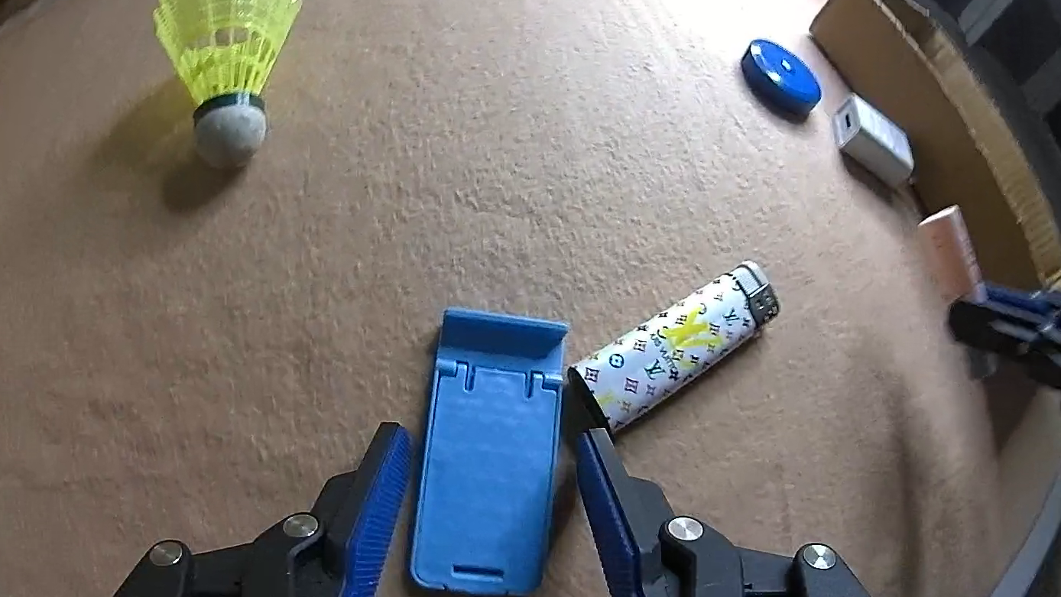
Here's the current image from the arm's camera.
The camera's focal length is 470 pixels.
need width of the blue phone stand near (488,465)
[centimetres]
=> about 3.7 cm
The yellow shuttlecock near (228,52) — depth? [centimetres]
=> about 12.7 cm
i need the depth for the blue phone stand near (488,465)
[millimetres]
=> about 121 mm
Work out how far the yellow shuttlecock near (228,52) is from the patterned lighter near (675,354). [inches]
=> about 7.1 in
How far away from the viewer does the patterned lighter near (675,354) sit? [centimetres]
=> about 13.2 cm
